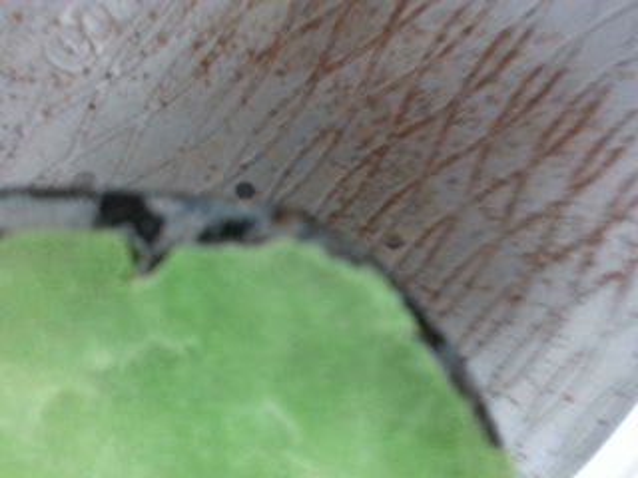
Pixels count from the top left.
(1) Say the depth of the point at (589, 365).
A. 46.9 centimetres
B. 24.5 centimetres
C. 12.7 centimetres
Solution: C. 12.7 centimetres
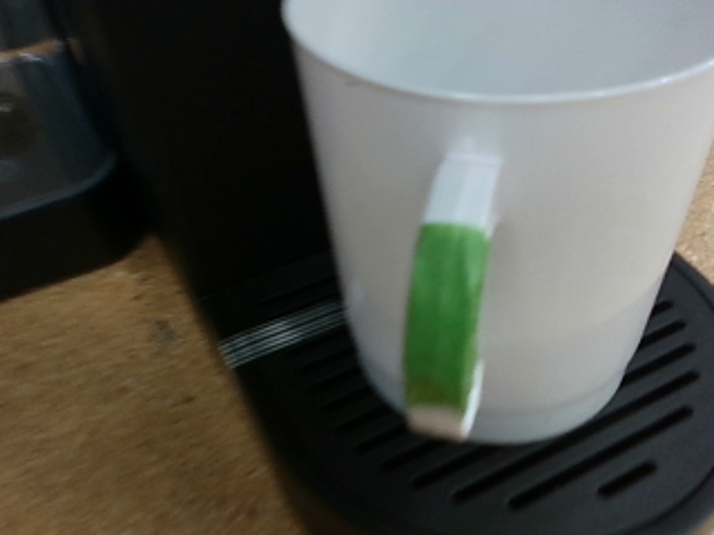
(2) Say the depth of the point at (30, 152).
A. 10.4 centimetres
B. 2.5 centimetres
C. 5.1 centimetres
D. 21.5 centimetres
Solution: D. 21.5 centimetres
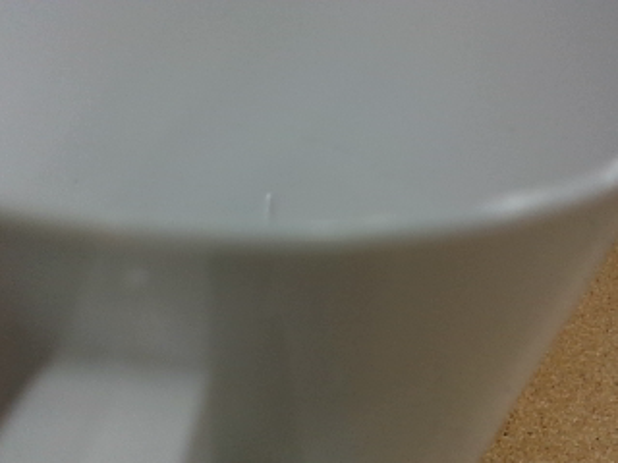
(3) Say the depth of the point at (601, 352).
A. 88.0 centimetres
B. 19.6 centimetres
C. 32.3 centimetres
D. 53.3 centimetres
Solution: C. 32.3 centimetres
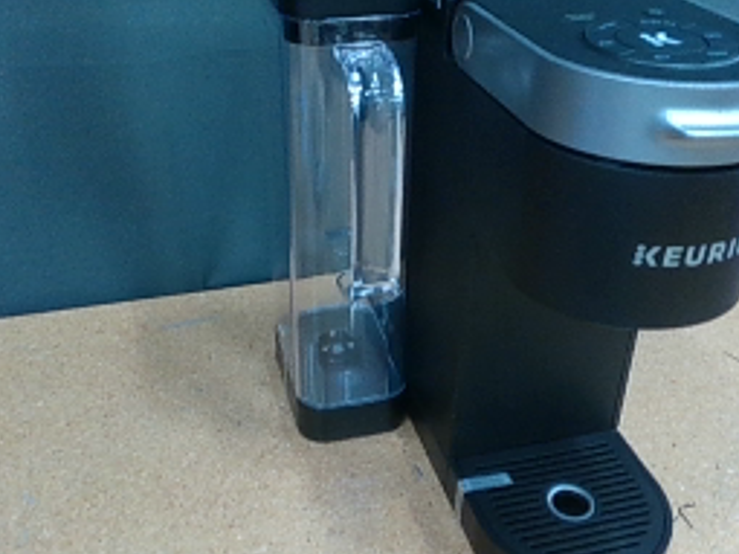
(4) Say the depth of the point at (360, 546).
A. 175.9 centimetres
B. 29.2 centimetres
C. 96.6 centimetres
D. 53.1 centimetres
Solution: D. 53.1 centimetres
